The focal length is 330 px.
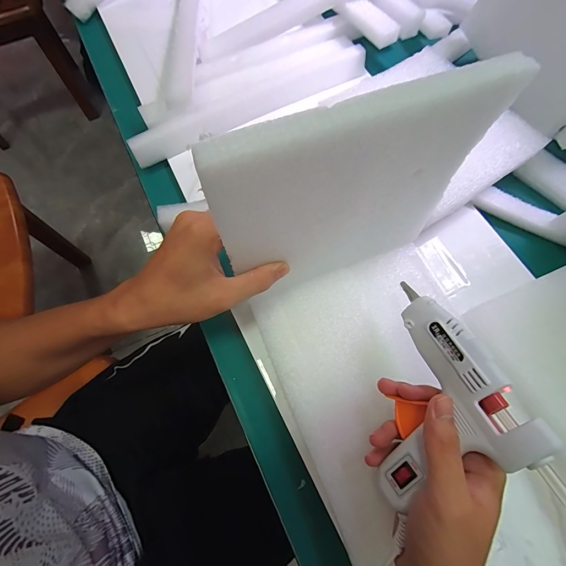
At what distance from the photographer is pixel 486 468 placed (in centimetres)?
20.1

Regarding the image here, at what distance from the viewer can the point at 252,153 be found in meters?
0.147

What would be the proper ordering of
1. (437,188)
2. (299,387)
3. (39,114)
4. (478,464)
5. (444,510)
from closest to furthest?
1. (444,510)
2. (478,464)
3. (437,188)
4. (299,387)
5. (39,114)

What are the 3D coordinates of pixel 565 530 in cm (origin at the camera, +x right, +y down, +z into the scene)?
(22.4, 19.6, 25.8)

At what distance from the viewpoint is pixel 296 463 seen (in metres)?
0.282

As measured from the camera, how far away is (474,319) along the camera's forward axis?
0.301 m

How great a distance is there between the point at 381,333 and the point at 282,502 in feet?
0.546

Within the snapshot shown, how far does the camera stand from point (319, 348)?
288 mm

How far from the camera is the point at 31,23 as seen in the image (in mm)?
1083

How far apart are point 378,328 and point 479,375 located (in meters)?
0.101

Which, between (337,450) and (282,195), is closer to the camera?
(282,195)

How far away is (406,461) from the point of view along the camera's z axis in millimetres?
218

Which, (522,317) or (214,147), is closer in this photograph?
(214,147)

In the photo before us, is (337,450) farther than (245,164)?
Yes

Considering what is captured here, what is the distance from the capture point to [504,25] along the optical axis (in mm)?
440

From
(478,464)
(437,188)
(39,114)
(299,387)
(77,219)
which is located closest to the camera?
(478,464)

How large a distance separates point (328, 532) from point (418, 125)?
30.1 cm

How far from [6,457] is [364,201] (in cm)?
36.2

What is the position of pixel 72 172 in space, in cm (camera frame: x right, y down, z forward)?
(-88.3, -46.5, 136.2)

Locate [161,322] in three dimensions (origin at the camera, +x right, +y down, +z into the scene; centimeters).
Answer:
(-9.2, 3.0, 24.5)

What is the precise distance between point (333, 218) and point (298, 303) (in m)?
0.096

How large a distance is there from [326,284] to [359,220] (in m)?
0.078

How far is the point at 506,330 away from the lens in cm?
29.5
